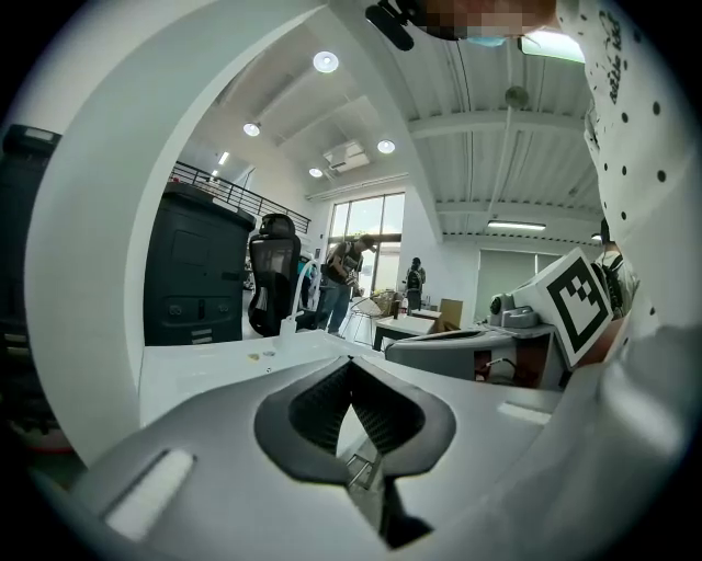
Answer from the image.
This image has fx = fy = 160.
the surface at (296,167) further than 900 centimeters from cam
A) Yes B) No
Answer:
B)
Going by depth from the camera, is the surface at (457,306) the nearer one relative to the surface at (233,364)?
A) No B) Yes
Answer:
A)
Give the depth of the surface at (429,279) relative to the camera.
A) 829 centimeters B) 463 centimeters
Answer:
B)
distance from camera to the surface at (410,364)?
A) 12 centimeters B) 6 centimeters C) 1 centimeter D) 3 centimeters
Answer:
A)
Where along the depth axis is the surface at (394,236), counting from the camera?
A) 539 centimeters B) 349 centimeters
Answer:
A)
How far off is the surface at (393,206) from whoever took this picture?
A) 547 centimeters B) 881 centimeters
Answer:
A)
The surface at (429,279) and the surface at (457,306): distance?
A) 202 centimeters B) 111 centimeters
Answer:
B)
